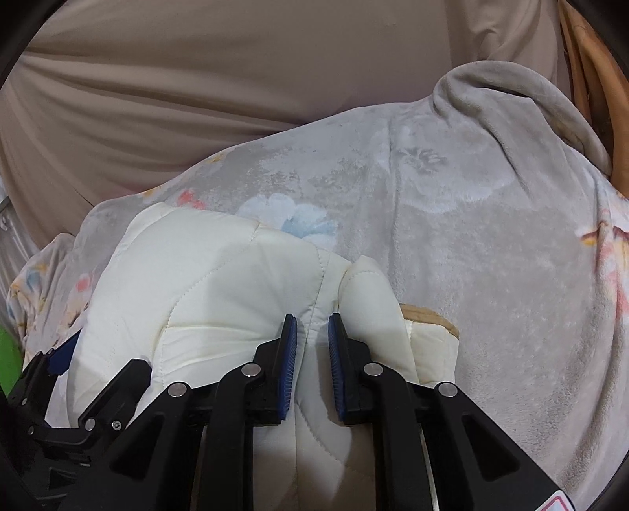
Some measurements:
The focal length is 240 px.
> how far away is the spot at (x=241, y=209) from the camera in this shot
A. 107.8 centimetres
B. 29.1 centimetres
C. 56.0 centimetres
B
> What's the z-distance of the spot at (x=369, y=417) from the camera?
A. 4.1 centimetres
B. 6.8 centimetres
B
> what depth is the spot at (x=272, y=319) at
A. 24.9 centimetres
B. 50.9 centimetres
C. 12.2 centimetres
C
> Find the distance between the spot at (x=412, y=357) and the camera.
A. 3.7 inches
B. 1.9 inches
A
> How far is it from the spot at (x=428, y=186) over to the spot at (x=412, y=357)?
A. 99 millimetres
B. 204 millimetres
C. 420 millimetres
B
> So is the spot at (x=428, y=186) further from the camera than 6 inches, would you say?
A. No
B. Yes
B
